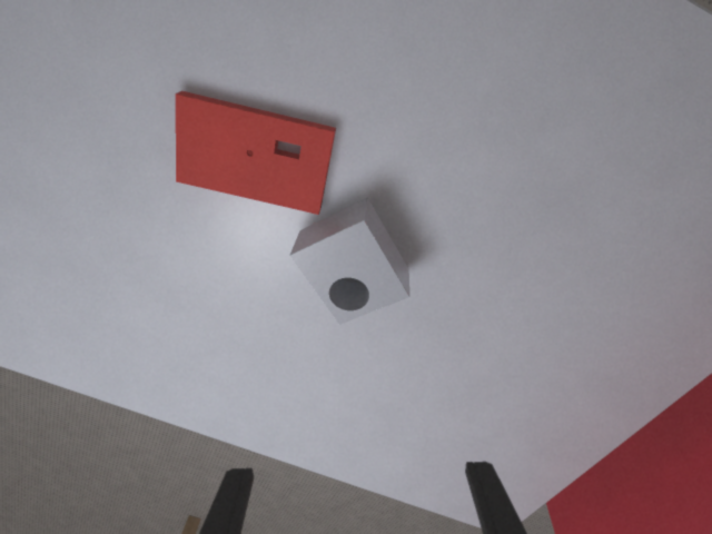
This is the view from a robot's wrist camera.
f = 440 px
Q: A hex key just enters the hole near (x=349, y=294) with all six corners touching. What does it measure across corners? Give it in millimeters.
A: approx. 36 mm
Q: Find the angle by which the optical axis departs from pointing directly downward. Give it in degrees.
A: approx. 32 degrees
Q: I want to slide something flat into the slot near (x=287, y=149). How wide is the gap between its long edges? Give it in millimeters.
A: approx. 12 mm
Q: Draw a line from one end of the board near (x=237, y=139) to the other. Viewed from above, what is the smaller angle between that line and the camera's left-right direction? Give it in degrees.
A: approx. 12 degrees
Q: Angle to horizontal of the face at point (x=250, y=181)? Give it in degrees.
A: approx. 0 degrees
